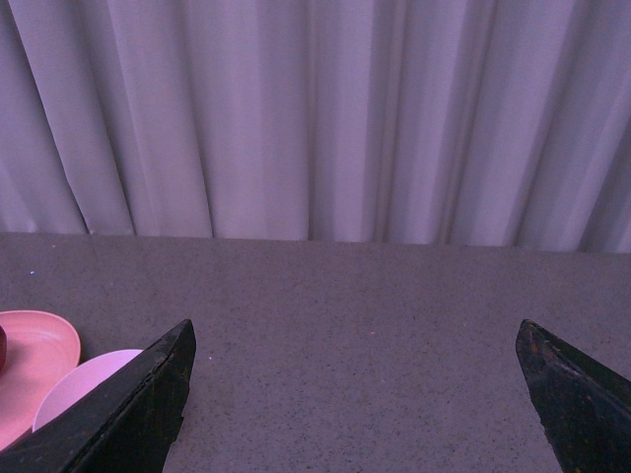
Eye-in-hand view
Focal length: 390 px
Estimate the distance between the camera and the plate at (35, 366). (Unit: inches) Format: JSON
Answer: {"value_in": 17.6}
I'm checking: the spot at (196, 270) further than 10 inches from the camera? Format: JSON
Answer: {"value": true}
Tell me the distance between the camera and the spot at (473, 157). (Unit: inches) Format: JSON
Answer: {"value_in": 26.4}
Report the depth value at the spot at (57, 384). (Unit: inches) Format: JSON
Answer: {"value_in": 14.3}
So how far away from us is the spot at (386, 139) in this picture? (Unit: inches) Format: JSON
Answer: {"value_in": 25.6}
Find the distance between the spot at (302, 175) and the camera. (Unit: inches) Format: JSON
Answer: {"value_in": 25.5}
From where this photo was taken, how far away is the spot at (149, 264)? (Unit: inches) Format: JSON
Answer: {"value_in": 24.8}
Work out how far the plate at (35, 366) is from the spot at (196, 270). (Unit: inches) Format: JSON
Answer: {"value_in": 9.4}
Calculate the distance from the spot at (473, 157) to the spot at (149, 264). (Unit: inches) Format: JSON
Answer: {"value_in": 22.4}
